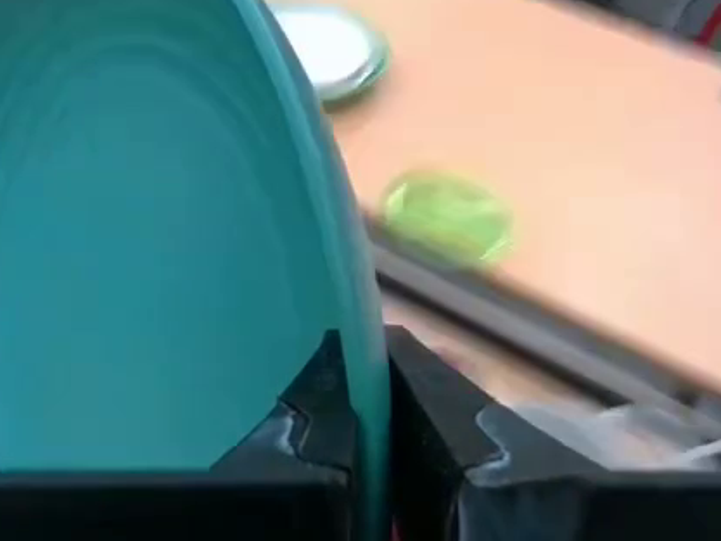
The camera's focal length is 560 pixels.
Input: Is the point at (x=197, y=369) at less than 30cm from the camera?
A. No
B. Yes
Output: B.
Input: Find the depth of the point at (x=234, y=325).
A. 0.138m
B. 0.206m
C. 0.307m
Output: A.
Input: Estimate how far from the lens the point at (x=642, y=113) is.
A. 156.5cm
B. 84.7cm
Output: B.
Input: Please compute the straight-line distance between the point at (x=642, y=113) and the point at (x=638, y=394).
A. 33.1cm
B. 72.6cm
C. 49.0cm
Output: C.
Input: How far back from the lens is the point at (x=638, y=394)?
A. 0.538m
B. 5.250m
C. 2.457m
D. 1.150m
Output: A.
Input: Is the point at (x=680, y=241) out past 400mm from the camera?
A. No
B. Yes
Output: B.
